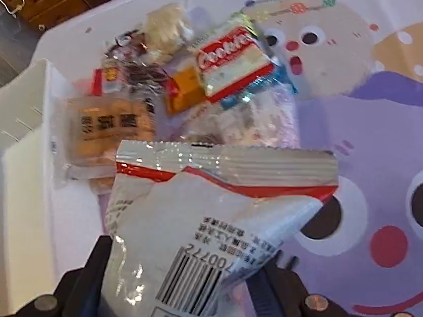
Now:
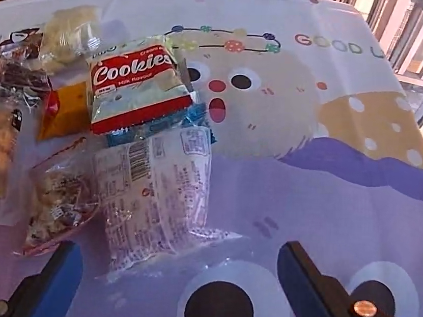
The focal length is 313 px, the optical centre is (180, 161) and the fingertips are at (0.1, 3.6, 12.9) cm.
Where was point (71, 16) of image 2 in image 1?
[162, 15]
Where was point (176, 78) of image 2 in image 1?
[259, 50]
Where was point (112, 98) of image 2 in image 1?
[217, 76]
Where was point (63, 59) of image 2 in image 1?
[169, 51]
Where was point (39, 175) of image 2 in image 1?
[178, 141]
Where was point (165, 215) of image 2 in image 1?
[271, 150]
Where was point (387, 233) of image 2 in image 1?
out of view
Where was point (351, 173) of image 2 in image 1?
[406, 97]
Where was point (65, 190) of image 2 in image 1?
[201, 147]
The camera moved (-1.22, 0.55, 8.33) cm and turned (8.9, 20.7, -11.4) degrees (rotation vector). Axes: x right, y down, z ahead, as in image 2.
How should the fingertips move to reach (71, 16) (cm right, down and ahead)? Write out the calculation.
In image 1: (162, 15)
Lens distortion: too large to triangulate
Depth ≈ 27.2 cm
Right of the camera ≈ -10.8 cm
Down from the camera ≈ -14.5 cm
From the fingertips = (right, down, depth) - fingertips = (-10.8, -14.5, 27.2) - (0.1, 3.6, 12.9) = (-10.9, -18.1, 14.3) cm
Between the fingers? no
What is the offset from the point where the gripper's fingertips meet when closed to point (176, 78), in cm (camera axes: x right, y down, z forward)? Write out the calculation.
In image 1: (259, 50)
Lens distortion: too large to triangulate
Depth ≈ 21.5 cm
Right of the camera ≈ -0.3 cm
Down from the camera ≈ -5.9 cm
From the fingertips = (right, down, depth) - fingertips = (-0.3, -5.9, 21.5) - (0.1, 3.6, 12.9) = (-0.4, -9.5, 8.6) cm
Between the fingers? no
